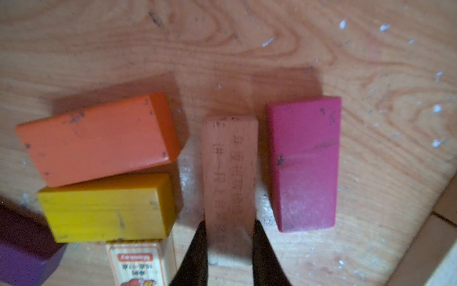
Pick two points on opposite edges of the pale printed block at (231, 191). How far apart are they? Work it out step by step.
Actual span: about 2.5 cm
Edge pixels: (203, 191), (255, 191)
Span in the image = 255 - 203 = 52 px
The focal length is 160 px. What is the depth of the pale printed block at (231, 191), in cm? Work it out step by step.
Distance from the camera = focal length * actual span / span in the image = 160 * 2.5 / 52 = 7.7 cm
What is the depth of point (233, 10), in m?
0.068
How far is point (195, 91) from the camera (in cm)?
7.7
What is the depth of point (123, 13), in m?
0.069
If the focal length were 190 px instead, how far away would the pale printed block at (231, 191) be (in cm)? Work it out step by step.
Distance from the camera = focal length * actual span / span in the image = 190 * 2.5 / 52 = 9.1 cm
